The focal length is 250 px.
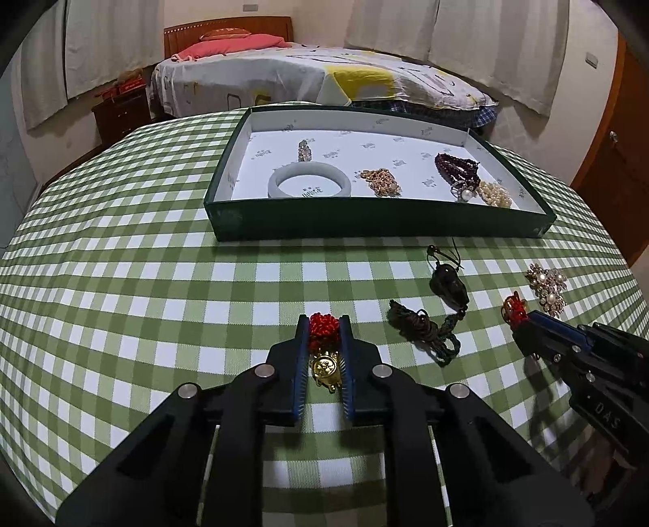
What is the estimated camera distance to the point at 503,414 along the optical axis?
0.320 ft

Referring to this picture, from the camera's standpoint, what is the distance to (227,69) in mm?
604

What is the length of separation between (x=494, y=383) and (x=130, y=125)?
2252 mm

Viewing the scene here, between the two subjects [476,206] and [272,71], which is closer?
[476,206]

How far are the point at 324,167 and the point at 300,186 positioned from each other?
0.03 m

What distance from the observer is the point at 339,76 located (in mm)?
412

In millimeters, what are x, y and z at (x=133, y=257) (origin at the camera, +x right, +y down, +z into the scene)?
(-145, -4, 148)

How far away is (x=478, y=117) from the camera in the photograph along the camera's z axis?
1049mm

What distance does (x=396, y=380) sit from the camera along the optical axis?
0.07 metres

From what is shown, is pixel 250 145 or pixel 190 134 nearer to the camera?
pixel 250 145

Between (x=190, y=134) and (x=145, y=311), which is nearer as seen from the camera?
(x=145, y=311)

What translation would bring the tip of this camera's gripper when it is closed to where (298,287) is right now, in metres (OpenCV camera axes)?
(-0.016, -0.020, 0.016)

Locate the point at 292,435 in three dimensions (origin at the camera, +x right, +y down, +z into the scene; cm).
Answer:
(-1.5, 8.0, 9.4)

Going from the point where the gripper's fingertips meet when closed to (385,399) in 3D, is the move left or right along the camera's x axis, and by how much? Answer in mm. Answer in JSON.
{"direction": "right", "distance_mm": 19}

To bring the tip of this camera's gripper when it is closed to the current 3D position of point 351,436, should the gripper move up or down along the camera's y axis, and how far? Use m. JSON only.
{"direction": "down", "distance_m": 0.047}

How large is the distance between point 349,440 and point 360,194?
0.18 meters

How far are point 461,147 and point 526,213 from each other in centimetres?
21.2

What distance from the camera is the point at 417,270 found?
0.16m

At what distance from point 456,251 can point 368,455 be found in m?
0.16

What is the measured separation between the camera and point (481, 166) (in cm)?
29.1

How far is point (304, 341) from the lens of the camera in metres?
0.10

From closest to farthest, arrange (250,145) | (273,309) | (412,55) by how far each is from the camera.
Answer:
1. (273,309)
2. (250,145)
3. (412,55)

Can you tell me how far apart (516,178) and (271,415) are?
0.34 m

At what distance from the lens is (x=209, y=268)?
0.15 m

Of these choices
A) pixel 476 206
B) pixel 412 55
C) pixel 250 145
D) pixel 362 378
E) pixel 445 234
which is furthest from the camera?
pixel 412 55

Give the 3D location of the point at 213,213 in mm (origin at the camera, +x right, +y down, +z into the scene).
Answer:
(-69, -30, 142)

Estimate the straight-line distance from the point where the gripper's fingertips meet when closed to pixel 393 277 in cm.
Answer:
5.7
